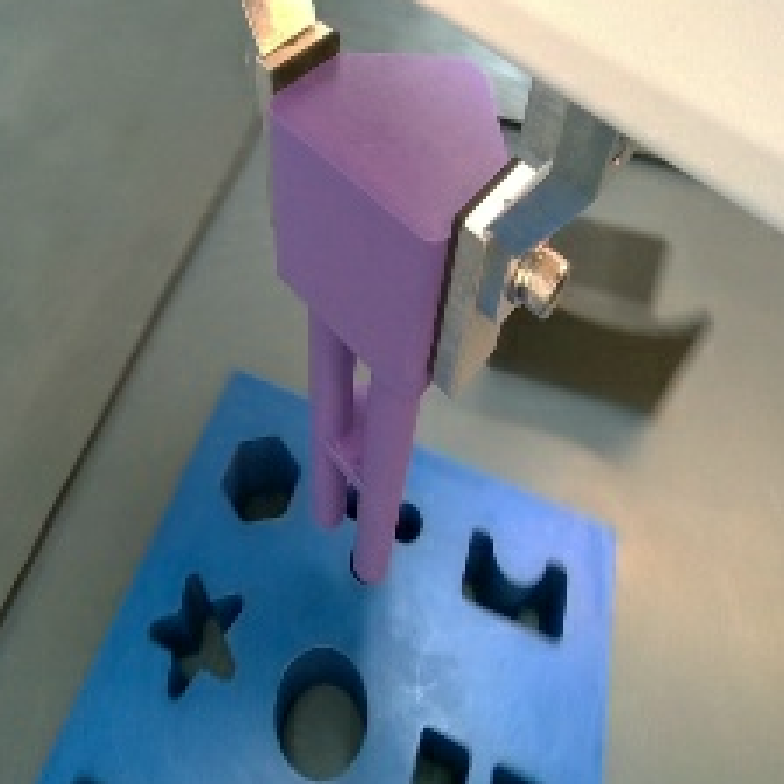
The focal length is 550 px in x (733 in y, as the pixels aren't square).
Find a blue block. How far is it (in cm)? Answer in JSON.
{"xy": [477, 673], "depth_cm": 25.3}
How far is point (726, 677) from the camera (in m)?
0.30
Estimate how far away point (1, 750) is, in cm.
28.1
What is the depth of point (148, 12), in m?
0.41
